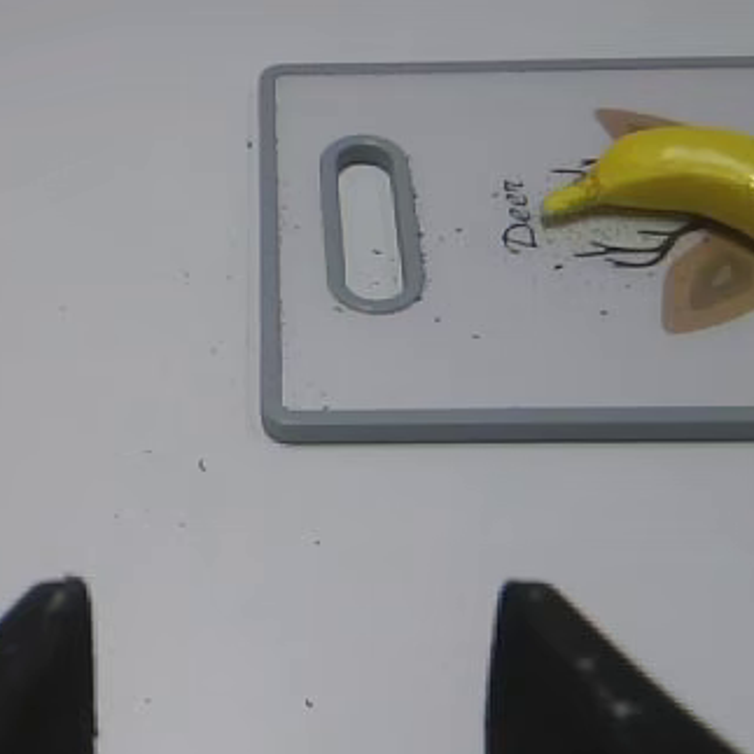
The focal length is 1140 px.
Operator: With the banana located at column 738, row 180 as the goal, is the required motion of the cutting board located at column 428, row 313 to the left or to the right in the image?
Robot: right
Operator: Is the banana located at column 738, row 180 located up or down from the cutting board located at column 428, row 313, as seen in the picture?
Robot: up
